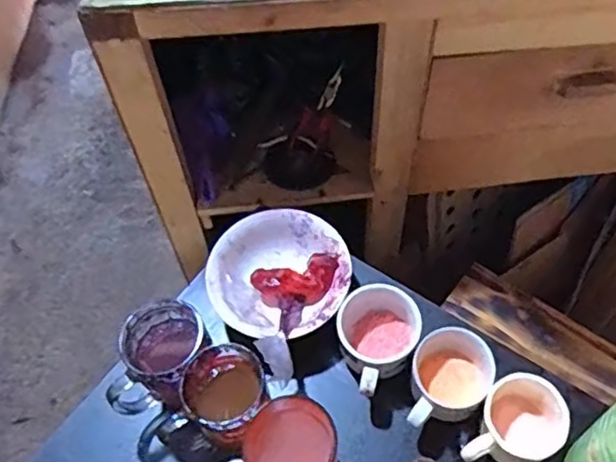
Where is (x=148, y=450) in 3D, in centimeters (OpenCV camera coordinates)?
(-15.7, 21.8, 65.1)

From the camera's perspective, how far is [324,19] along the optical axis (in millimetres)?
609

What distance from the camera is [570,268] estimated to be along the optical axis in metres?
1.028

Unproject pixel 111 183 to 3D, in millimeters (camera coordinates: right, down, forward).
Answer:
(-516, -129, 1690)

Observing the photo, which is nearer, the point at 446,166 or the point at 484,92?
the point at 484,92

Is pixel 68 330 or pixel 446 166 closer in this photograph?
pixel 446 166

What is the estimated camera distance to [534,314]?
815 mm

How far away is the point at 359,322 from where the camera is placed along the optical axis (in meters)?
0.700

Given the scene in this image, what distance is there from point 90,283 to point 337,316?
1.023 m

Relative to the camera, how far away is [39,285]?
1520mm

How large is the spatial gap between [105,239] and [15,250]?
0.669 ft

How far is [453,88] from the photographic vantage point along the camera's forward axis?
67.8 cm

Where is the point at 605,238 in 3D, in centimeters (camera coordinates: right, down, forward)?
(54.2, 1.4, 108.3)

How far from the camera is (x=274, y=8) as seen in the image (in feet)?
1.930

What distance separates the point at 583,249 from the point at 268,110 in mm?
588

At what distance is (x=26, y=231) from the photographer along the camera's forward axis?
1.567 m

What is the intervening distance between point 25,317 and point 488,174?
1.117 metres

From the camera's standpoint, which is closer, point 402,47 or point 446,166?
point 402,47

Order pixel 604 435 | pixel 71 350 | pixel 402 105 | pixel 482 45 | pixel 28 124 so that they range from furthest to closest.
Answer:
pixel 28 124 > pixel 71 350 > pixel 402 105 > pixel 482 45 > pixel 604 435

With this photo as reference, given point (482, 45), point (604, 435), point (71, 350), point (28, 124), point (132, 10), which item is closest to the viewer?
point (604, 435)

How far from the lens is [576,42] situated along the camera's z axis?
0.633 m

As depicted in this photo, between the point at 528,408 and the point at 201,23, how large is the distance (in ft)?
1.642

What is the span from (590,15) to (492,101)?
5.69 inches
